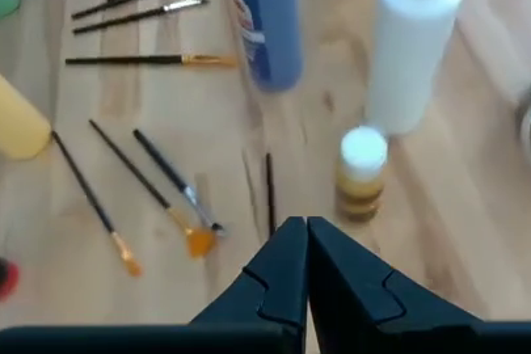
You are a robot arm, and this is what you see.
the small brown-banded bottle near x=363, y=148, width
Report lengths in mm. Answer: 27 mm.
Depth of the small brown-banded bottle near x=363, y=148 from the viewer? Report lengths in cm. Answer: 24.7 cm.
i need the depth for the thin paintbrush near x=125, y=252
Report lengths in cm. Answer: 34.0 cm.
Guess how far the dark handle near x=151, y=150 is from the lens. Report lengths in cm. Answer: 37.8 cm.
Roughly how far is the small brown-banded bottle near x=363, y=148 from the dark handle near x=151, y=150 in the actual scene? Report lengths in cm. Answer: 20.7 cm.
